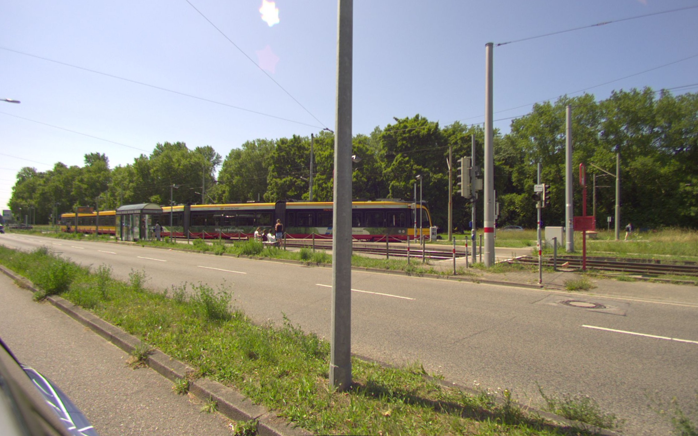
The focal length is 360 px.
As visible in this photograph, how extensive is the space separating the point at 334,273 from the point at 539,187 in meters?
12.1

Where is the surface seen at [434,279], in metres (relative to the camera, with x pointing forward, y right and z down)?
(10.95, 2.75, 1.83)

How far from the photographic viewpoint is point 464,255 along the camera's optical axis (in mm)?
19103

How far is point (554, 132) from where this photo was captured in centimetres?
6009

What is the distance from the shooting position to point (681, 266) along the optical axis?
13.7 metres

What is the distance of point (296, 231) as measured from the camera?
31.0m

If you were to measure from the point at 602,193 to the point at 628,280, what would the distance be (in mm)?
59029

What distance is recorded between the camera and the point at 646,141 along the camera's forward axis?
5799 centimetres

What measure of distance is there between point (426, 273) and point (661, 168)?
65011mm

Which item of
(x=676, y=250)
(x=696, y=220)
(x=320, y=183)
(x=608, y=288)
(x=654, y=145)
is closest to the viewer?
(x=608, y=288)

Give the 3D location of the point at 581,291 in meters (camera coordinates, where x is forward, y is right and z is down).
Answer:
(8.59, 5.63, 1.73)

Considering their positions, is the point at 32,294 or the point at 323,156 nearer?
the point at 32,294

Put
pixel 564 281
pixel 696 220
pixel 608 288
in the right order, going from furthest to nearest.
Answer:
pixel 696 220 > pixel 564 281 > pixel 608 288

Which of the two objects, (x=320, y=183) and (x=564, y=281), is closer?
(x=564, y=281)

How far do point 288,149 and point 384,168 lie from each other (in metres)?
16.7

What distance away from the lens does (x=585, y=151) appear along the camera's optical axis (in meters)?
57.7

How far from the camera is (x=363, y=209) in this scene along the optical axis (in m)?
29.8

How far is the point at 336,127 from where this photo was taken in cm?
307

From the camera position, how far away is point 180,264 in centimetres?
1464

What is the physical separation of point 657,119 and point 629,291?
68.3m

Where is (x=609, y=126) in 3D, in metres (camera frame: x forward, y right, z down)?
(59.33, 43.54, -14.31)

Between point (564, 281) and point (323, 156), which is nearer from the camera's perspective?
point (564, 281)

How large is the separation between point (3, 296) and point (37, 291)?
2.28 ft
